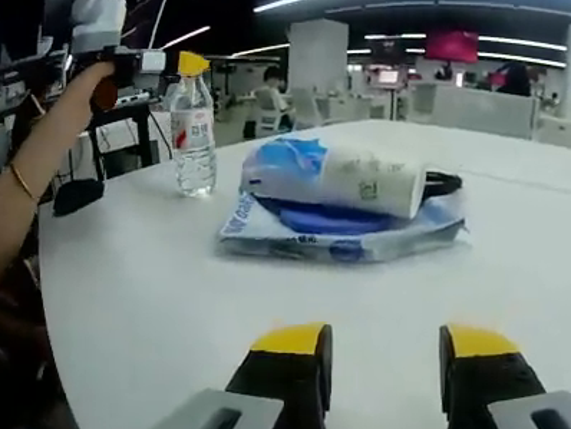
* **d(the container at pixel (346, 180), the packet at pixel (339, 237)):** 5.5 centimeters
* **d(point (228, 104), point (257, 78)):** 62.0 centimeters
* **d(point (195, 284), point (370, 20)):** 536.2 centimeters
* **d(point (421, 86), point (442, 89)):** 152.6 centimeters
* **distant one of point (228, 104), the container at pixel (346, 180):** Point (228, 104)
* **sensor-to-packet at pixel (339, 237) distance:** 23.4 centimeters
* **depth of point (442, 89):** 118.4 centimeters
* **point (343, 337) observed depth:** 16.9 centimeters
